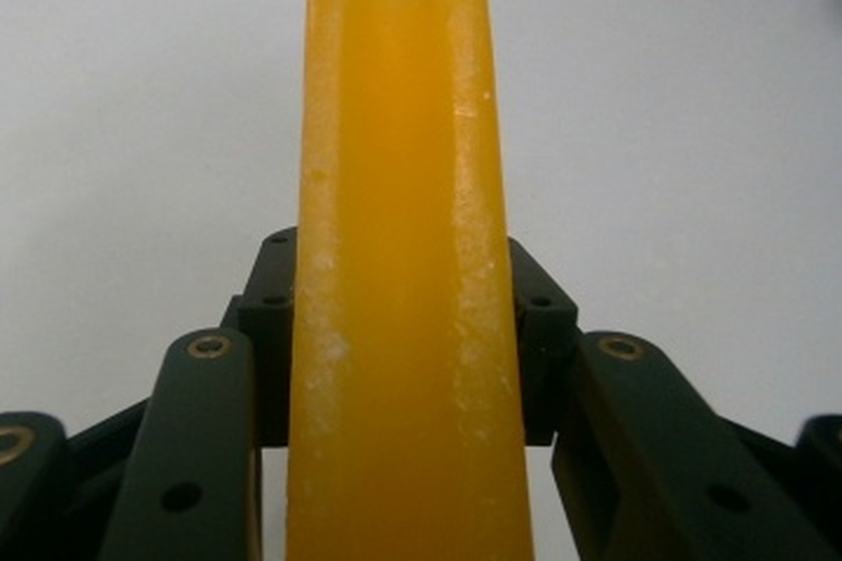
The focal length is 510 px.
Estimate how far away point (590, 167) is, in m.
0.22
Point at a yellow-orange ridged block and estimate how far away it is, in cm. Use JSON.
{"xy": [405, 473], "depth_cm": 6.8}
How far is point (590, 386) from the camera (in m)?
0.07
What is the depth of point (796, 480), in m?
0.06
